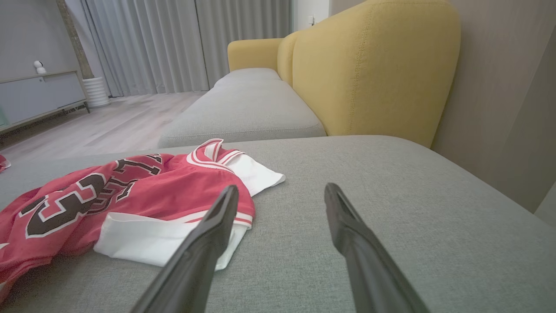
Between the yellow upholstered backrest near (373, 70) and point (88, 132), the greater distance from the camera belongs to point (88, 132).
Point (200, 187) has a depth from the camera of 25.9 centimeters.
The estimated depth of point (367, 212) from the camera is 26.0 centimeters.
From where the picture was taken, point (110, 201) is about 24.5 centimeters away.
Point (172, 112) appears at a camera distance of 236.2 centimeters.
The depth at point (97, 48) is 314.8 centimeters.
Relative to the camera, point (216, 234) sits at a depth of 8.3 centimeters.
